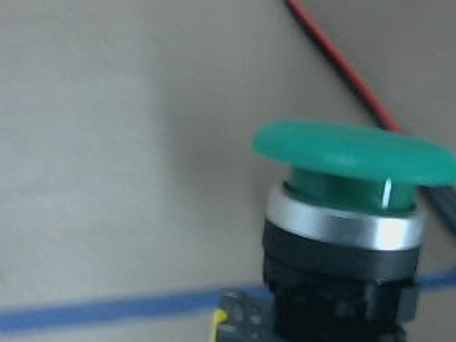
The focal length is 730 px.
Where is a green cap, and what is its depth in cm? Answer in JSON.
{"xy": [349, 168], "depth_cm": 13.5}
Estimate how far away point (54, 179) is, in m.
0.271
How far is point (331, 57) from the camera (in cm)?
27.1
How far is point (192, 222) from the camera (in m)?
0.277
